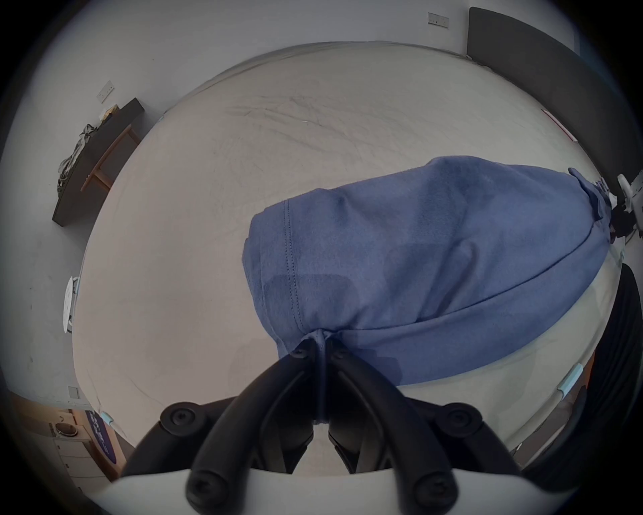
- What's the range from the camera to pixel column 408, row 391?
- Approx. 102 millimeters
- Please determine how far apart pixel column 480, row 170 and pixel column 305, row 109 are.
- Approx. 244 millimeters
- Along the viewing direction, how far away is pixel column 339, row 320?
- Approx. 106 millimeters
